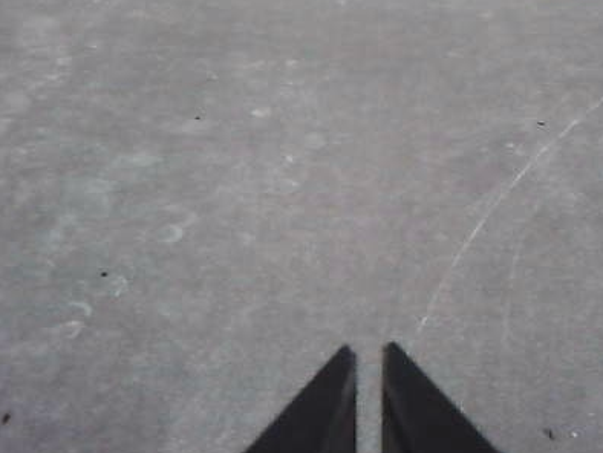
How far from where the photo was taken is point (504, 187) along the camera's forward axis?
15.14 inches

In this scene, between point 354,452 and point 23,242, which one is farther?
point 23,242

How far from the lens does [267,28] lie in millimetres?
590

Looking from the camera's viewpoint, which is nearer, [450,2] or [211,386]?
[211,386]

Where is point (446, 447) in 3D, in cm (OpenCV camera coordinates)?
(1.8, 2.7, 8.6)

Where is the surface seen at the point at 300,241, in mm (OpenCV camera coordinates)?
(0, 7, 346)

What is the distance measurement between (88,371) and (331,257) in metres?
0.12

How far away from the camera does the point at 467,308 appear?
30.4 cm

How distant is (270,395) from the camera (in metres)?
0.27

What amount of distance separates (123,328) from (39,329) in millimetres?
34

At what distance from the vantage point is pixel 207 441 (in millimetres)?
252

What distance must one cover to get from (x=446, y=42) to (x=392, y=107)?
0.455 feet

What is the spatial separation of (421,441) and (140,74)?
0.47m

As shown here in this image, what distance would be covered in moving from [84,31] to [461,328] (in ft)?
1.40

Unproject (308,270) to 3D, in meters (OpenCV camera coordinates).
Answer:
(0.003, 0.021, 0.328)

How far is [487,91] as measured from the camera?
48.9cm

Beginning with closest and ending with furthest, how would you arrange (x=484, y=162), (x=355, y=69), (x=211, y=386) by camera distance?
(x=211, y=386), (x=484, y=162), (x=355, y=69)

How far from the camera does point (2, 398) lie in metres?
0.27

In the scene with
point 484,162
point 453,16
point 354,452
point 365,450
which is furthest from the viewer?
point 453,16

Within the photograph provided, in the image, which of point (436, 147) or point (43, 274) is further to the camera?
point (436, 147)

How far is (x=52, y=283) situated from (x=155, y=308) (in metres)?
0.05

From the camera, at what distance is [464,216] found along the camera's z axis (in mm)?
362

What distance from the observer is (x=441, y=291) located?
0.31m
